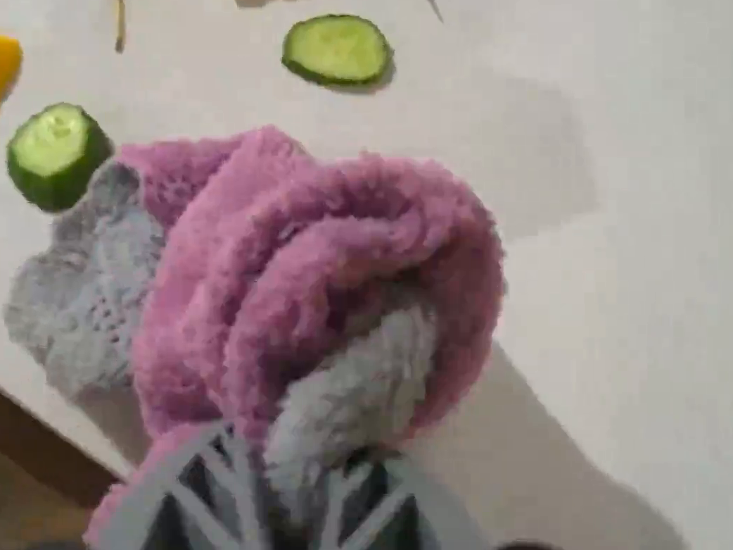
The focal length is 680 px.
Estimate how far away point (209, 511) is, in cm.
8.5
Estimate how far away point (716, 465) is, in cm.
13.9
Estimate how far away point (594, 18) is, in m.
0.215
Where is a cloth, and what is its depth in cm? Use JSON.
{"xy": [316, 308], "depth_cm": 9.6}
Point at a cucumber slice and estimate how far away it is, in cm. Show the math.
Pixel: (60, 147)
Endpoints: (20, 192), (93, 119)
Apparent size = sqrt((93 - 20)**2 + (192 - 119)**2) = 103 px
True size ~ 2.6 cm
Distance = focal length * true size / apparent size = 680 * 2.6 / 103 = 17.2 cm
